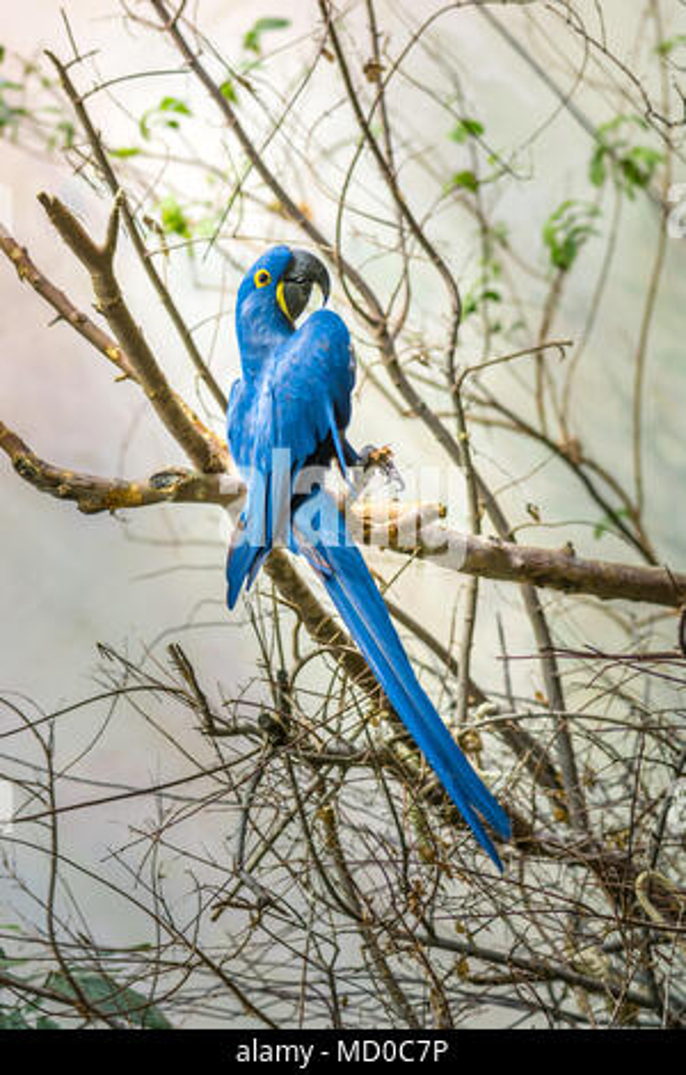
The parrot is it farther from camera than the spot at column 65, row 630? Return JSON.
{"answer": false}

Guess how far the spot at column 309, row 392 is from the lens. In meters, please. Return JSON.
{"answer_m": 2.14}

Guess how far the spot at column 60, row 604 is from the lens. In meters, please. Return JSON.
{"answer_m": 2.75}

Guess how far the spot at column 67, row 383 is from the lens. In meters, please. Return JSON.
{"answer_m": 2.82}

